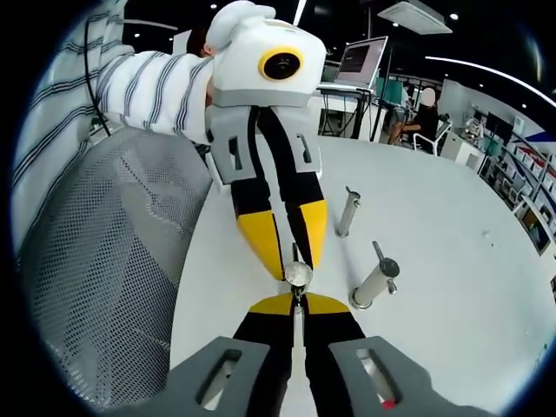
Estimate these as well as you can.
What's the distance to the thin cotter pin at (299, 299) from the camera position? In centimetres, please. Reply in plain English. The thin cotter pin at (299, 299) lies at roughly 11.2 centimetres from the camera.
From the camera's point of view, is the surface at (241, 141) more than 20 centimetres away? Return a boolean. false
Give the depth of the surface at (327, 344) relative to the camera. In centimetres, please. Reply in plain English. Seen from the camera, the surface at (327, 344) lies at a depth of 5.6 centimetres.
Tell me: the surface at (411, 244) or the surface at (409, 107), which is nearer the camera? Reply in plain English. Of the surface at (411, 244) and the surface at (409, 107), the one in front from the camera's view is the surface at (411, 244).
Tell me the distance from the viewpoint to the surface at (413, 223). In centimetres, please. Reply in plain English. The camera sees the surface at (413, 223) at a depth of 25.6 centimetres.
